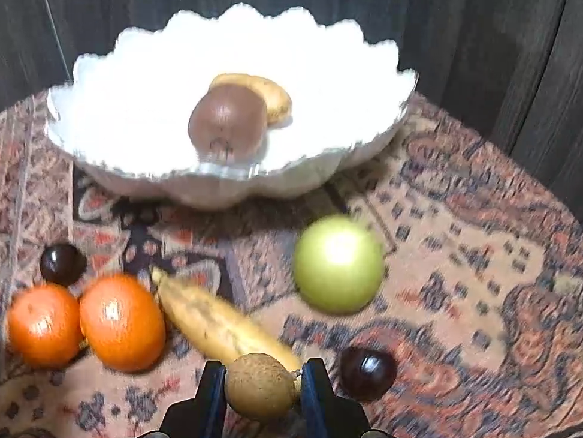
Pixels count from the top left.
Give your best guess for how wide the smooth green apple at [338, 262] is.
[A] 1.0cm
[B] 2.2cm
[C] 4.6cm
C

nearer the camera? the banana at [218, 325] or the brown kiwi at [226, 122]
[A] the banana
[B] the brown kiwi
A

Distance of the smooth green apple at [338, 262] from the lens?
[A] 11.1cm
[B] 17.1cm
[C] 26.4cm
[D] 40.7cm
B

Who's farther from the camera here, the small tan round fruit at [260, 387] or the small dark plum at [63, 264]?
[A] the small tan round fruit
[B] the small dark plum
B

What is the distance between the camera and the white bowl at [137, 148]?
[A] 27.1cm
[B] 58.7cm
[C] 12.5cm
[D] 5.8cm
A

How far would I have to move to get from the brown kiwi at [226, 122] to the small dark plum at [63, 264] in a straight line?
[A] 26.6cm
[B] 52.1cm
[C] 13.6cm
C

